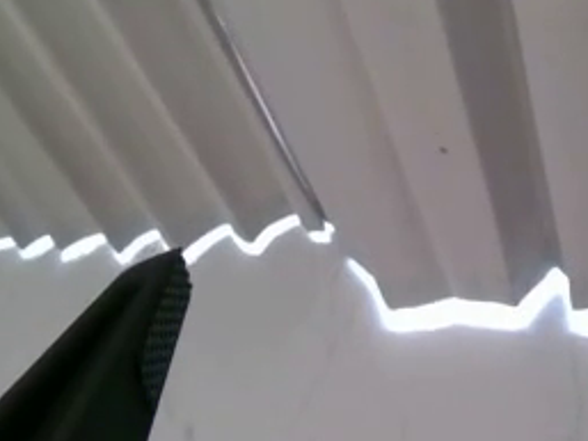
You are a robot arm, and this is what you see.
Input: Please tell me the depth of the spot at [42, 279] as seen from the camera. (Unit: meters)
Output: Around 2.006 m
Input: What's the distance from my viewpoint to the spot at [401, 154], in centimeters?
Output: Around 131.6 cm
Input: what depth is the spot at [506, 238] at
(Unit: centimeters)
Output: Around 132.2 cm
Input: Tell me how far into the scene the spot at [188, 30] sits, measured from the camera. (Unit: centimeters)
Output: Around 147.7 cm
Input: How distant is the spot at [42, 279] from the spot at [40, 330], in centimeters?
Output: Around 18.5 cm
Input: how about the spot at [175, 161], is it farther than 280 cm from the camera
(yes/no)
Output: No
